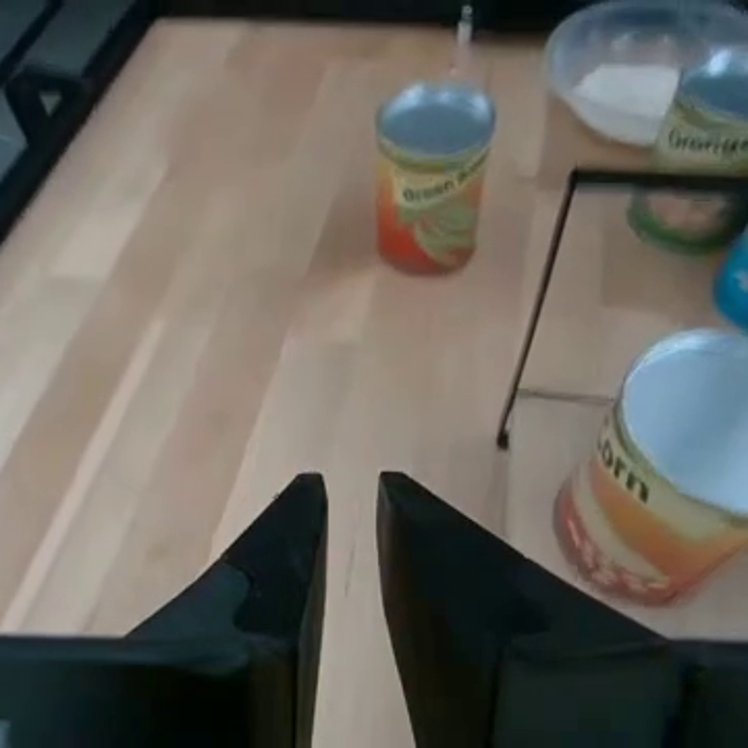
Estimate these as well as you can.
[request] Does the silver-topped can at x=738, y=117 sit left of your fingertips?
[reply] Nope
[request] Quick check: if the gripper pushes 20 cm straight ahead, do the fingertips go beyond the silver-topped can at x=738, y=117?
[reply] Nope
